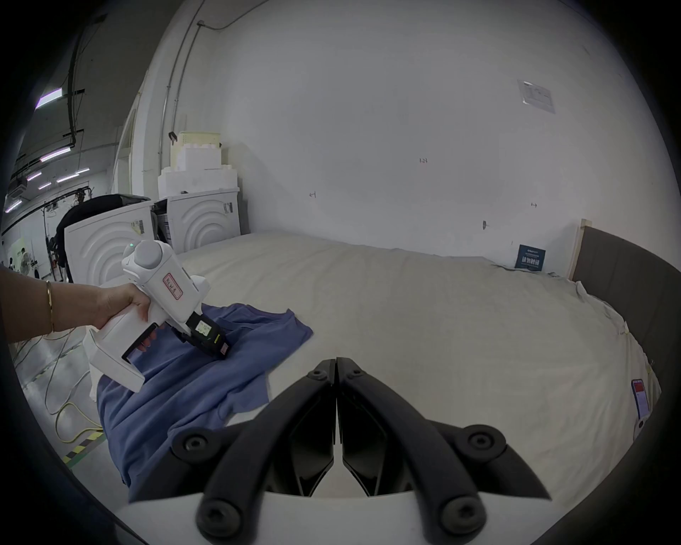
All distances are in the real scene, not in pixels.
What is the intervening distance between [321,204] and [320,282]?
73.8cm

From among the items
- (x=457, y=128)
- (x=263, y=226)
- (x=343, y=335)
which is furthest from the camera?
(x=263, y=226)

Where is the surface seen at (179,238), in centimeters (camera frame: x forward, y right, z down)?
(93.8, -96.1, -20.3)

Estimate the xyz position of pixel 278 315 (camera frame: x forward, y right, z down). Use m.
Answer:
(0.415, -0.135, 0.091)

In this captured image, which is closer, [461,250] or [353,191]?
[461,250]

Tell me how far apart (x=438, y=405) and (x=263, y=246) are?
96.9cm

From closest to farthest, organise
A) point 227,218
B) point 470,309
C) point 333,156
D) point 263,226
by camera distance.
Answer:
point 470,309, point 333,156, point 227,218, point 263,226

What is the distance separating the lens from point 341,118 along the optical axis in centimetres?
93.1

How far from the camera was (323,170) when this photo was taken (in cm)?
109.3

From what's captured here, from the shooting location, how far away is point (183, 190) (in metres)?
0.92

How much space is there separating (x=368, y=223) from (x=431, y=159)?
1.588ft

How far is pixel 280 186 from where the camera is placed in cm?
125.7

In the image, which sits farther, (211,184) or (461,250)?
(211,184)

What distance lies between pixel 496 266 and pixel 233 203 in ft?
5.41

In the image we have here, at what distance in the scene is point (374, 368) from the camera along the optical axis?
29.9cm

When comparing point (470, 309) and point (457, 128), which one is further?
point (457, 128)

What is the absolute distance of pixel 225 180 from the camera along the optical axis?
1.21 metres

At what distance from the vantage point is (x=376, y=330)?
1.276 feet

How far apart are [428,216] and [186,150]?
1482mm

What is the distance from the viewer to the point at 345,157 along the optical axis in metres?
1.01

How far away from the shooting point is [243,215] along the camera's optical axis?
1507mm

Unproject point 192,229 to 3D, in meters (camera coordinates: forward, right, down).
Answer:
(1.014, -0.918, -0.271)

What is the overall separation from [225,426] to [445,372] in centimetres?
33.8
